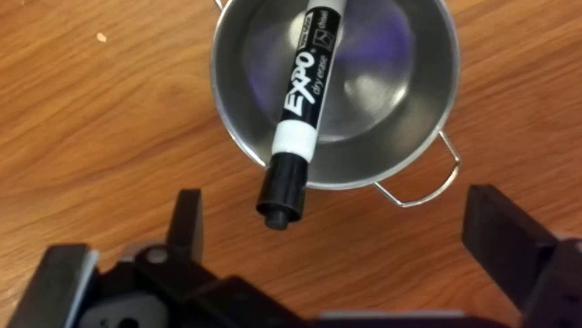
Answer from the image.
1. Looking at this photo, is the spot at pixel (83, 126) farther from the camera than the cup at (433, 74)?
yes
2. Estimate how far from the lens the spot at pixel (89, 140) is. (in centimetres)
about 28.0 cm
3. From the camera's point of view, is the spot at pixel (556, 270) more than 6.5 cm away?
yes
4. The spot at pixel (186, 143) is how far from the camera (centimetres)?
about 27.8 cm
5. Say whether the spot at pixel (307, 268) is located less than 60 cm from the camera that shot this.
yes
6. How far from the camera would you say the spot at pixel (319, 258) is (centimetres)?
about 29.4 cm
